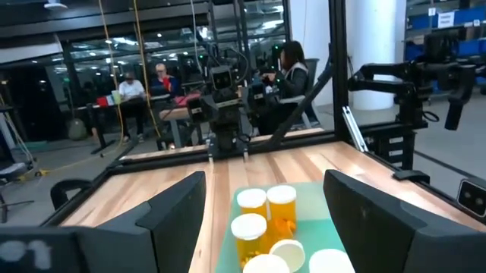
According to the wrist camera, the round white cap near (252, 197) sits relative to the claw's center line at 0.161 m down.
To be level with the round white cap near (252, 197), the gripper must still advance 0.233 m.
